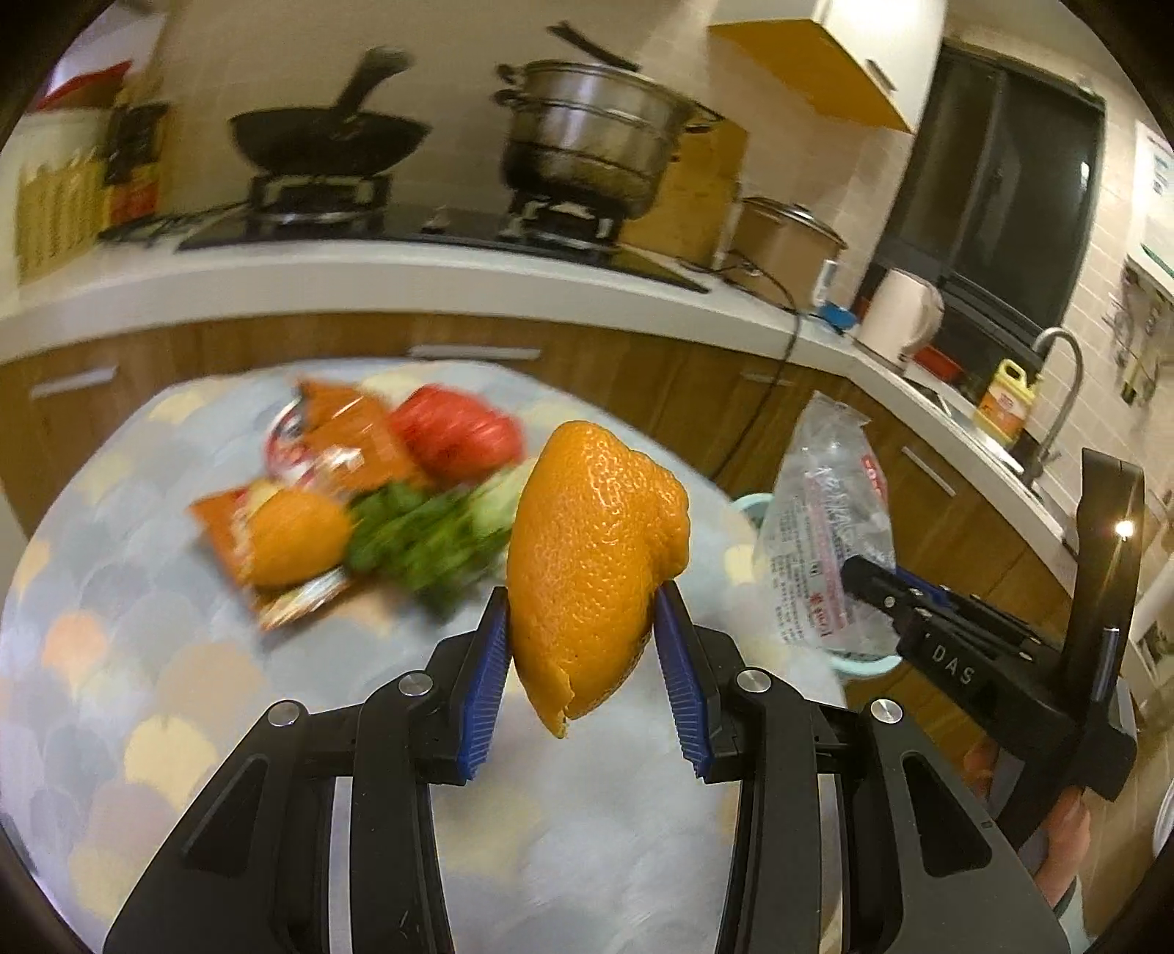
Leaving out the nearer of the orange snack wrapper and the black wok to the camera, is the orange snack wrapper the one left? Answer: no
Is this statement true or false: the kettle is not to the right of the black wok? Answer: false
If the kettle were pushed toward the right edge of the photo, would it get horizontally farther from the orange snack wrapper? Answer: yes
Dragging both straight at the camera, does the kettle reach it after the black wok? Answer: yes
Suppose one were moved onto the camera's line of sight to the other, both keeping their distances. Which of the kettle or the orange snack wrapper would be blocked? Answer: the kettle
